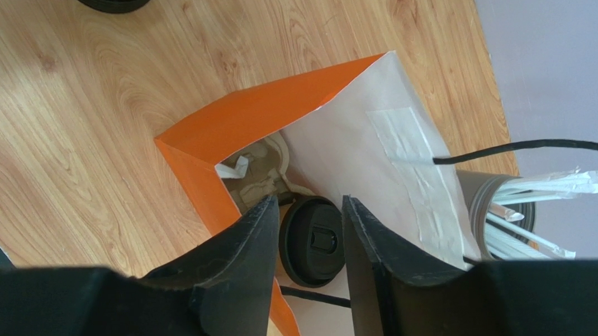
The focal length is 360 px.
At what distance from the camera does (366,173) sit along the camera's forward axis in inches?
11.44

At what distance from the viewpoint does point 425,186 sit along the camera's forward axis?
0.780 ft

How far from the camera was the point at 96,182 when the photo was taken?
14.48 inches

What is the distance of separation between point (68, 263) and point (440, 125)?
523mm

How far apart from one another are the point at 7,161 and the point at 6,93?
2.40 inches

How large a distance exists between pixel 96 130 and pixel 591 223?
75.8 cm

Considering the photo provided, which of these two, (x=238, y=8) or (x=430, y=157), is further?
(x=238, y=8)

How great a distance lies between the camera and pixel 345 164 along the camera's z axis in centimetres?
30.9

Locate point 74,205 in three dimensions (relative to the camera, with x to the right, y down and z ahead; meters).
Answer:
(-0.221, 0.036, 0.361)

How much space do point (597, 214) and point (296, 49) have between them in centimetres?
56.9

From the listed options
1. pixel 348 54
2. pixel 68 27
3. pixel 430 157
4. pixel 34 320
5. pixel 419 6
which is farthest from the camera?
pixel 419 6

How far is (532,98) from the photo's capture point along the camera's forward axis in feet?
1.896

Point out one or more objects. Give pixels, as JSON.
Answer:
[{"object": "orange paper bag", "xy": [236, 126]}]

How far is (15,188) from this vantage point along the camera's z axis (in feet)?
1.114

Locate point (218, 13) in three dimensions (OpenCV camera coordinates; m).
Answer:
(-0.090, -0.173, 0.400)

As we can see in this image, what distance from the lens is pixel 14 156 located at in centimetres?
33.7

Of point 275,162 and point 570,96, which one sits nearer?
point 275,162

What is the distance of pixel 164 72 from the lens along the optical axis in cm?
38.3
